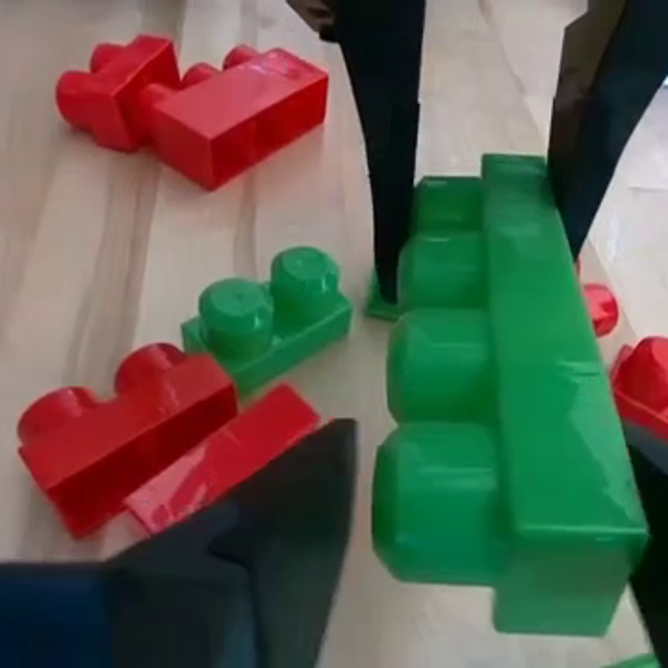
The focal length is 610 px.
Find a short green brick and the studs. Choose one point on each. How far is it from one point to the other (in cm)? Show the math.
Short green brick: pixel (266, 321), depth ~ 22.3 cm
Studs: pixel (418, 501), depth ~ 8.4 cm
Gap across the image ~ 6.4 cm
Depth gap = 22.3 - 8.4 = 13.9 cm
Straight-line distance = sqrt(gap across the image**2 + depth gap**2) = sqrt(6.4**2 + 13.9**2) = 15.3 cm
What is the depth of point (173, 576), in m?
0.045
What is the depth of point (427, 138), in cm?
37.7
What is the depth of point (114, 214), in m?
0.282
